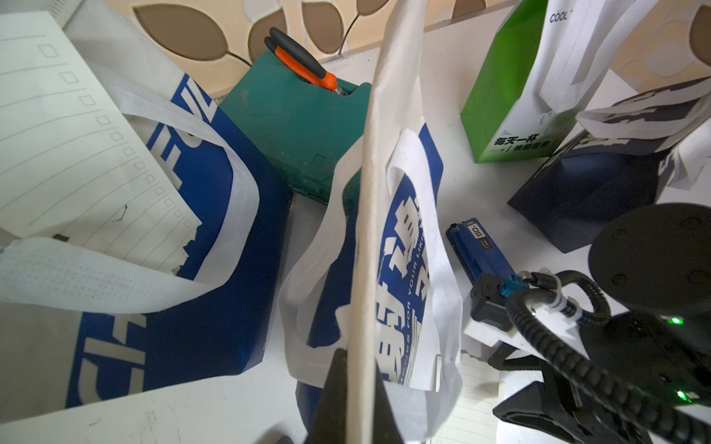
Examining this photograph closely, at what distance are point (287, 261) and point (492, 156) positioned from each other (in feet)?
1.108

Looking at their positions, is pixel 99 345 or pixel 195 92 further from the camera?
pixel 195 92

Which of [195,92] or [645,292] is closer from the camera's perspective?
[645,292]

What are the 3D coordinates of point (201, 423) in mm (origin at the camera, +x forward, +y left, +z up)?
(263, 164, -201)

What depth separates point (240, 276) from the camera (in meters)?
0.225

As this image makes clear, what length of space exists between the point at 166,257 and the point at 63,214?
5.7 cm

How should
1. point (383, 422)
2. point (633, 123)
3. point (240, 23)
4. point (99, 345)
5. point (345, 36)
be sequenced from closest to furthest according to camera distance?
point (383, 422), point (99, 345), point (633, 123), point (240, 23), point (345, 36)

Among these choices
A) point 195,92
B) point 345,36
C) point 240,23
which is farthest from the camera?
point 345,36

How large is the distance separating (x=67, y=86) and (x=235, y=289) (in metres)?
0.159

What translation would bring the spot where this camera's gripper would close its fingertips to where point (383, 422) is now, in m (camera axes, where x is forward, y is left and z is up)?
(-0.034, -0.007, 0.004)

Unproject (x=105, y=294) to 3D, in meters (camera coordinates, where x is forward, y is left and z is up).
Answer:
(0.119, 0.120, -0.033)

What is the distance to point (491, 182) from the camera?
1.268 ft

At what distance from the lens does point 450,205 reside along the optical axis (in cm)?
36.9

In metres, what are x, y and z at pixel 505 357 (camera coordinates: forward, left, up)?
(0.269, -0.164, -0.139)

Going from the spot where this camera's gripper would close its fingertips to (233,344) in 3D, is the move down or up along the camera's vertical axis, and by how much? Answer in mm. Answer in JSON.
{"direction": "down", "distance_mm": 48}

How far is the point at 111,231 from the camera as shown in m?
0.142

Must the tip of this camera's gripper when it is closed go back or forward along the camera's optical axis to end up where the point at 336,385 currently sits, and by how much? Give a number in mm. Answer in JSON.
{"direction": "back", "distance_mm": 23}

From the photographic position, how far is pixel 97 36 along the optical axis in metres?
0.128

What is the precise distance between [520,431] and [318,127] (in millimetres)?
411

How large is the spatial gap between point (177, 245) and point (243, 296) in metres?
0.073

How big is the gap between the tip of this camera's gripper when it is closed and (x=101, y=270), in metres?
0.124

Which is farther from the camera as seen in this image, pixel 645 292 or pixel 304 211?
pixel 304 211

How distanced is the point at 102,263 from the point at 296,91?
0.320m

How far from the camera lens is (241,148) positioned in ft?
0.745

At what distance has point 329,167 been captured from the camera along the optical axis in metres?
0.317

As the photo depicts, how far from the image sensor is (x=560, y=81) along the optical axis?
0.266m

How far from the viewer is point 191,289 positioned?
158 mm
